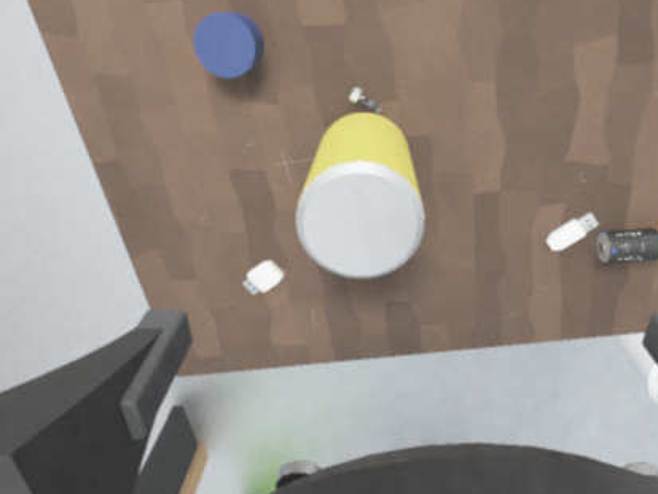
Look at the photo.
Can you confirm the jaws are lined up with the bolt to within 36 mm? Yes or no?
yes

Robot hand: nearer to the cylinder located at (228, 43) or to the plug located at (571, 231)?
cylinder

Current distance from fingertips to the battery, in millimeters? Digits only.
314

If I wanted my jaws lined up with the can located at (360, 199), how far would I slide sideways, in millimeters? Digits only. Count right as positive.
-15

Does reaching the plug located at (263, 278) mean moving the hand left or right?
left

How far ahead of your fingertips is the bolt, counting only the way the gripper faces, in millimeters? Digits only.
247

